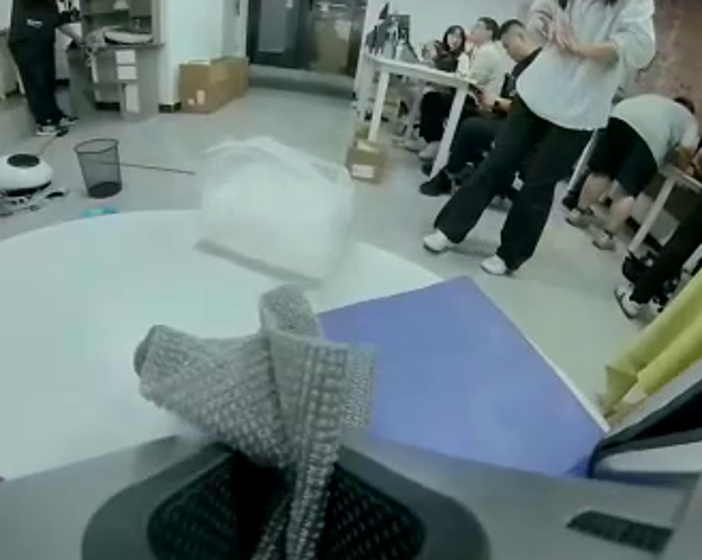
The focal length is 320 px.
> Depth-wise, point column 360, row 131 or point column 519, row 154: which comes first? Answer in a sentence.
Between point column 360, row 131 and point column 519, row 154, the one that comes first in depth is point column 519, row 154.
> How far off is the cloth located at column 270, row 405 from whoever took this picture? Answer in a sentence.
The cloth located at column 270, row 405 lies at roughly 0.08 m from the camera.
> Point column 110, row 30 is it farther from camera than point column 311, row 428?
yep
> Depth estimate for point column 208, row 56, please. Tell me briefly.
Point column 208, row 56 sits 3.01 m from the camera.
